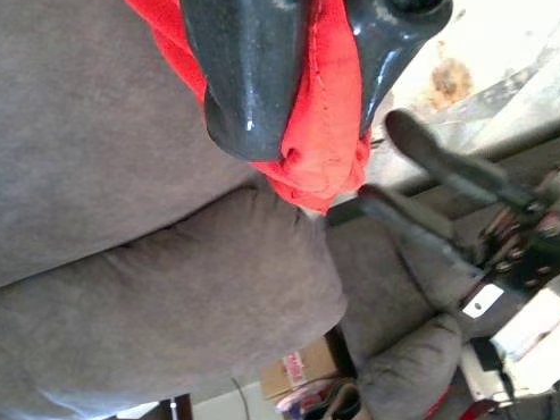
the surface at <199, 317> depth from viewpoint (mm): 576
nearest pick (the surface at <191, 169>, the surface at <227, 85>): surface at <227, 85>
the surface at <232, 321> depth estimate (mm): 586
